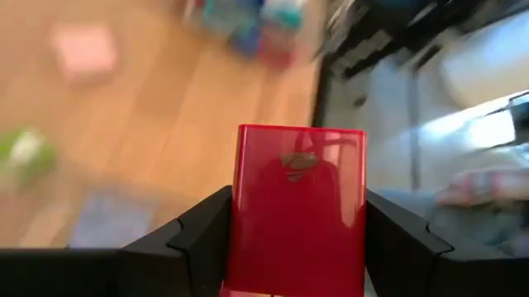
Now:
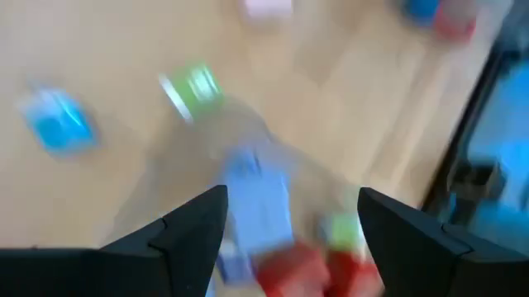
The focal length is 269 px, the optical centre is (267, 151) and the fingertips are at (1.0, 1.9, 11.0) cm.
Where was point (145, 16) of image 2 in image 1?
out of view
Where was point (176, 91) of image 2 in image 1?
out of view
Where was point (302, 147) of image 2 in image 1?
[163, 183]
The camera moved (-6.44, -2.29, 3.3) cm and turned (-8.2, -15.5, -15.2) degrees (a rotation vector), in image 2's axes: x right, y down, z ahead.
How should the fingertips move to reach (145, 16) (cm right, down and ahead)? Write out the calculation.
In image 1: out of view, so can't triangulate
Estimated depth ≈ 22.1 cm
Right of the camera ≈ -10.2 cm
Down from the camera ≈ -11.2 cm
Offset = (right, down, depth) − fingertips = (-10.2, -11.2, 22.1) − (1.0, 1.9, 11.0) = (-11.2, -13.1, 11.1) cm
Between the fingers? no
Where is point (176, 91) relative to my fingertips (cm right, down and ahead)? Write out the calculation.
In image 1: out of view, so can't triangulate
Estimated depth ≈ 19.9 cm
Right of the camera = (x − centre x) × depth / focal length = (176 − 267) × 19.9 / 269 = -6.7 cm
Down from the camera = (y − centre y) × depth / focal length = (91 − 151) × 19.9 / 269 = -4.4 cm
Offset = (right, down, depth) − fingertips = (-6.7, -4.4, 19.9) − (1.0, 1.9, 11.0) = (-7.7, -6.3, 8.9) cm
Between the fingers? no
